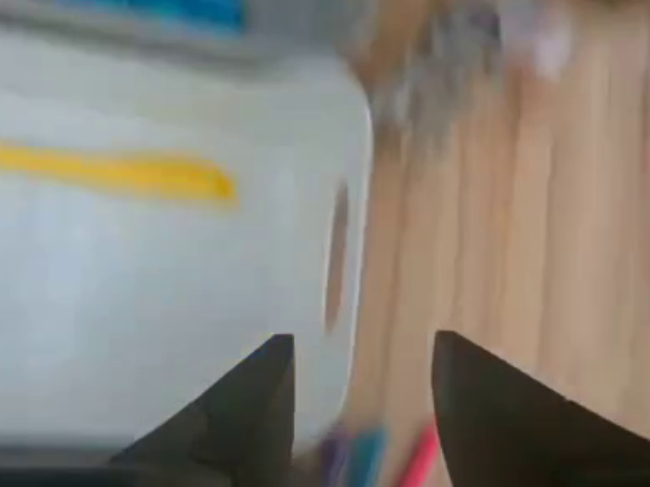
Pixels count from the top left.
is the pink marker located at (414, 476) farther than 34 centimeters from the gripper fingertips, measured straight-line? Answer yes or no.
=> no
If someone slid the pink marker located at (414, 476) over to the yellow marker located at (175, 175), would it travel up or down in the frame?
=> up
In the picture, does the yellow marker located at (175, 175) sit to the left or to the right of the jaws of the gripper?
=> left
